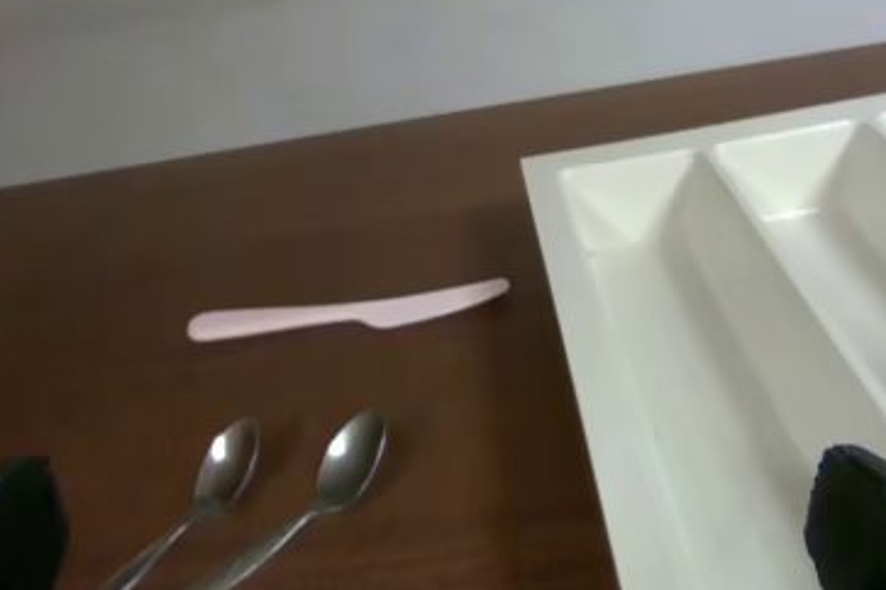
Question: Which way do you shift the gripper sideways to narrow the gap between it and the pale plastic knife near column 399, row 310? Answer in JSON.
Answer: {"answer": "left"}

Question: For the pale plastic knife near column 399, row 310 to reach the location of the spoon near column 350, row 464, what distances along the camera's left/right, up/down and forward/back are needed? (in mm) Positive means right and up and forward. Answer in JSON.
Answer: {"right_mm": -14, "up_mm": -49, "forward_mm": -98}

